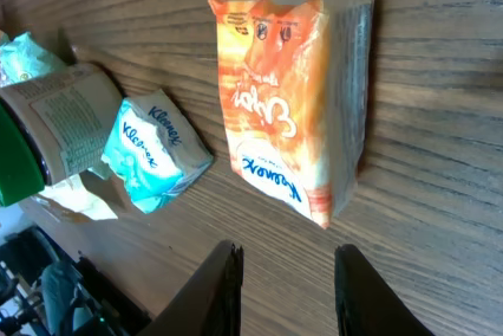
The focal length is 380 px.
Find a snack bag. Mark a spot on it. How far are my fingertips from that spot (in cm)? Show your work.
Where the fingertips would meet: pixel (296, 262), depth ≈ 9.5 cm
Snack bag: pixel (294, 23), depth ≈ 10.3 cm
Forward = object depth - fingertip depth = 10.3 - 9.5 = 0.8 cm
Right of the fingertips ≈ -0.1 cm
Down from the fingertips ≈ -6.1 cm
Distance = √(forward² + right² + down²) = √(0.8² + (-0.1)² + (-6.1)²) = 6.2 cm
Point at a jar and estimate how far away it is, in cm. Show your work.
Location: (32, 128)
Edge pixels: (21, 83), (65, 177)
Apparent span = √((65 - 21)² + (177 - 83)²) = 104 px
Physical span ≈ 6.1 cm
Depth = focal length × physical span / apparent span = 380 × 6.1 / 104 = 22.3 cm
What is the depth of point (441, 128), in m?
0.118
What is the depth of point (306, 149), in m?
0.114
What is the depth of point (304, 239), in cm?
19.0
